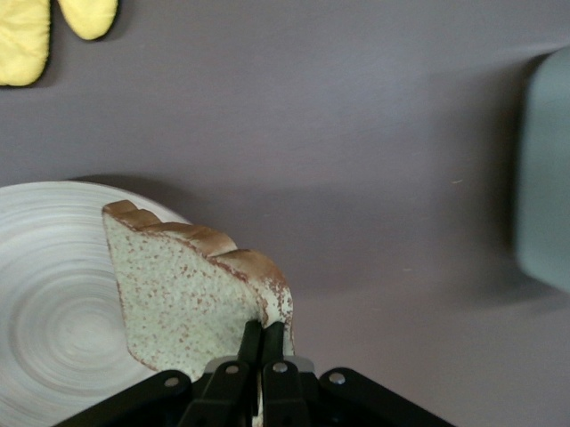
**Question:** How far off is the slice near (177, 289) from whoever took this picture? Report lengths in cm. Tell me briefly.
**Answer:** The slice near (177, 289) has a depth from the camera of 17.0 centimetres.

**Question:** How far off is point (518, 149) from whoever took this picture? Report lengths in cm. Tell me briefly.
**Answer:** Point (518, 149) has a depth from the camera of 37.2 centimetres.

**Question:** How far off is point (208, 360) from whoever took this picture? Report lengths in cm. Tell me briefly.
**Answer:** Point (208, 360) has a depth from the camera of 17.4 centimetres.

